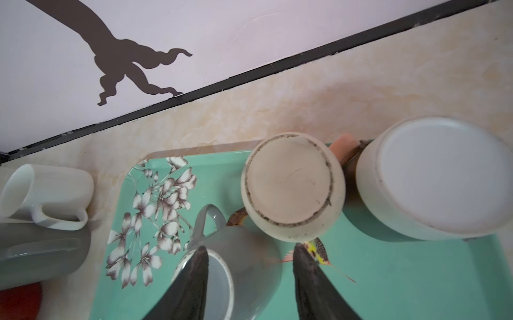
Considering the upside-down grey mug located at <258, 276> and the tray located at <403, 276>, the object farther from the gripper's fingertips is the tray.
Horizontal move in the image needed to bring the tray located at <403, 276> to the beige mug located at <291, 186>: left.
the on-screen vertical direction for getting the upside-down grey mug located at <258, 276> to the beige mug located at <291, 186> is up
